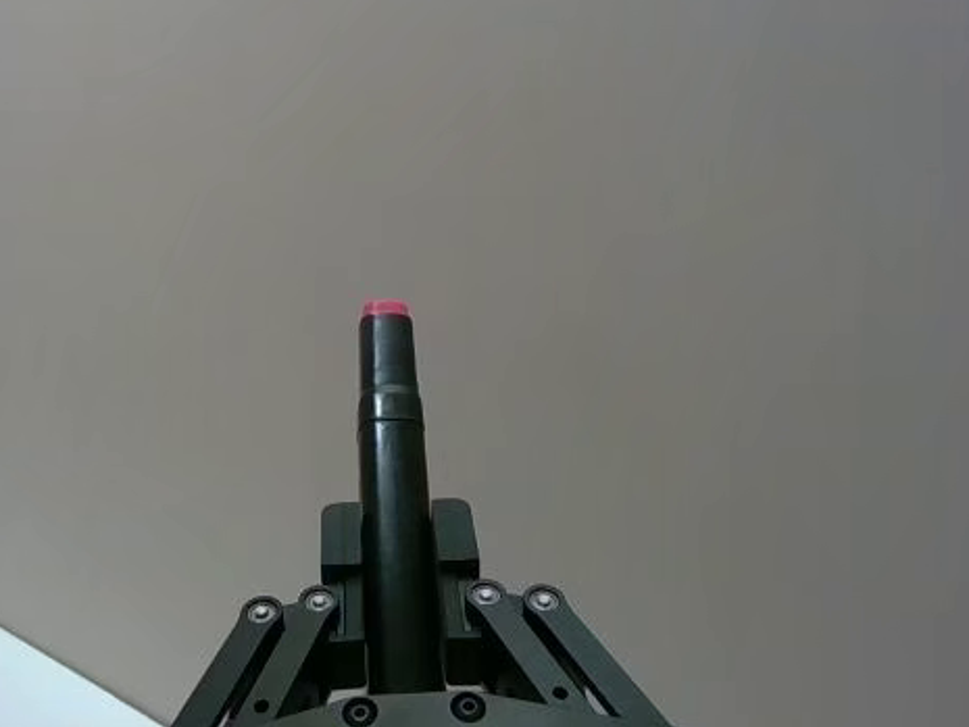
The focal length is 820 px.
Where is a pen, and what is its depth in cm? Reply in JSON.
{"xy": [386, 446], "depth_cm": 15.8}
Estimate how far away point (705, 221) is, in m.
0.266
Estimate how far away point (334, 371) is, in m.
0.361
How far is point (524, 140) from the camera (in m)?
0.298
